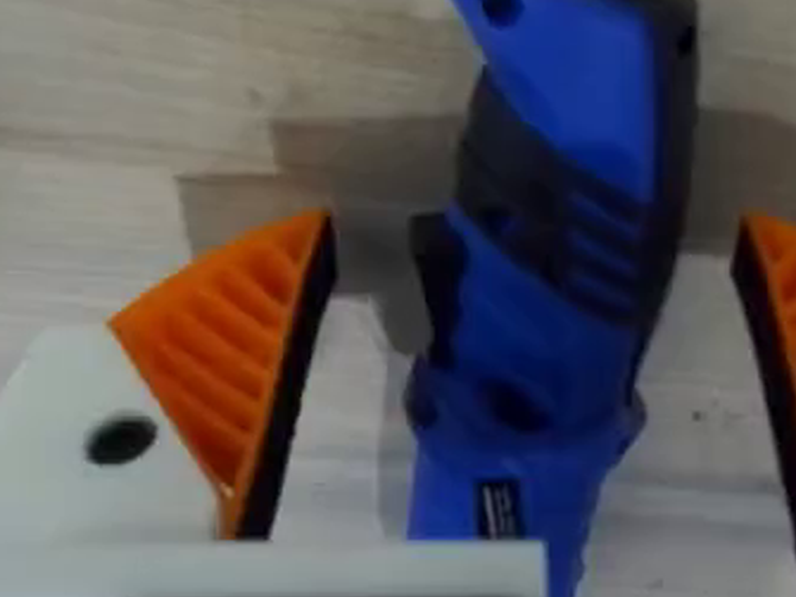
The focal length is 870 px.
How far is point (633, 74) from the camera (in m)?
0.157
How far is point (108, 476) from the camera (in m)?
0.142
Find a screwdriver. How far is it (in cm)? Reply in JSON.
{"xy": [550, 250], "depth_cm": 17.3}
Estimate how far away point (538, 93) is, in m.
0.158
